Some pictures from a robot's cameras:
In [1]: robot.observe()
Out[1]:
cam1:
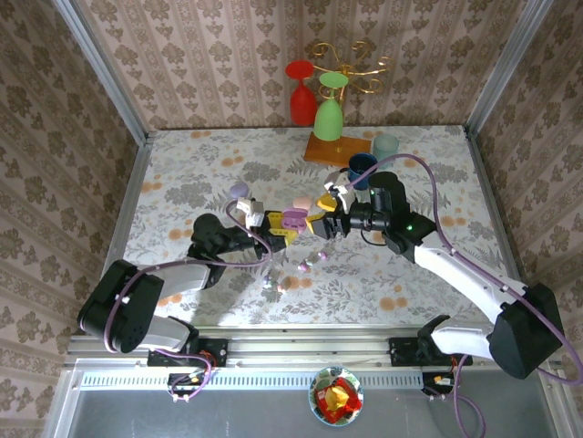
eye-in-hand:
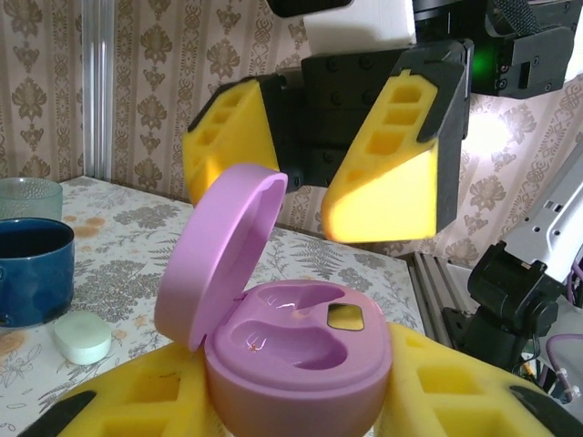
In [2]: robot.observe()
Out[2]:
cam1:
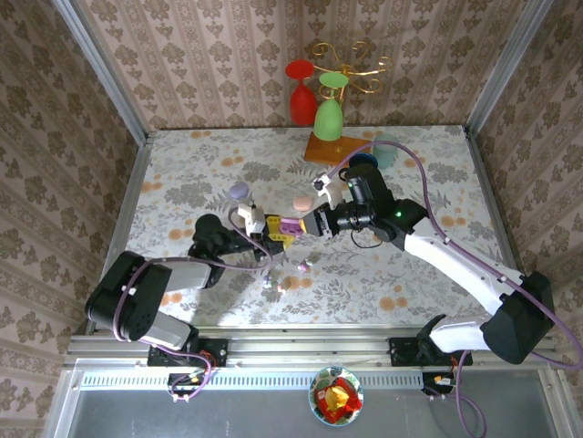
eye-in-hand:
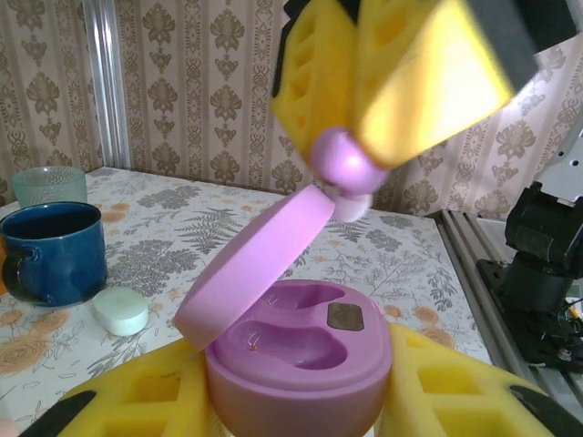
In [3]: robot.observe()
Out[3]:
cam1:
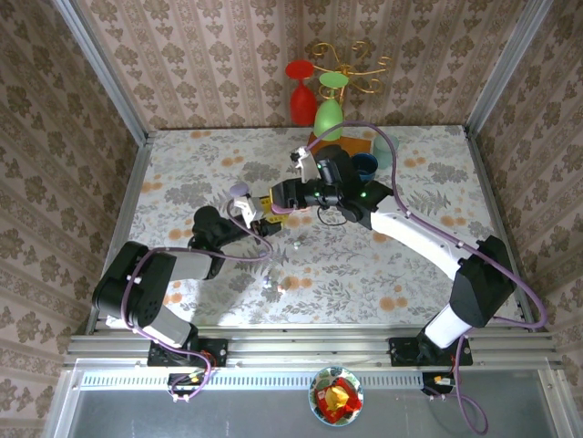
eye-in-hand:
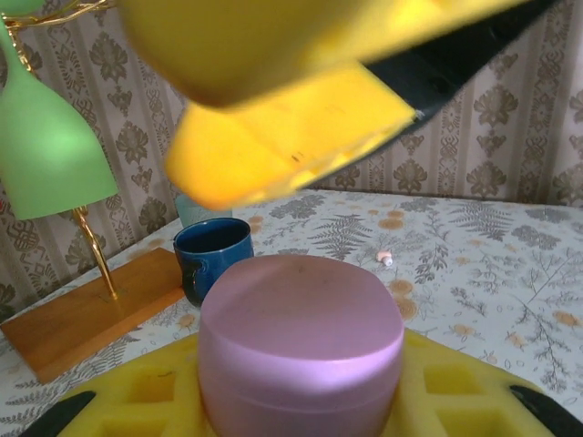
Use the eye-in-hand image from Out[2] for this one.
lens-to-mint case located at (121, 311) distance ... 33.5 cm
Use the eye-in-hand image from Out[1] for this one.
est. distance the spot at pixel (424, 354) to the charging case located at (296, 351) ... 2.6 cm
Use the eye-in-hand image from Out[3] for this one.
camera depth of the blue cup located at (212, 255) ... 37.4 cm
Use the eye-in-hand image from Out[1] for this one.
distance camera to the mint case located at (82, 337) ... 32.9 cm
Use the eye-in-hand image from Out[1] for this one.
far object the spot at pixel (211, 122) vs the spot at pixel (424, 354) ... The spot at pixel (211, 122)
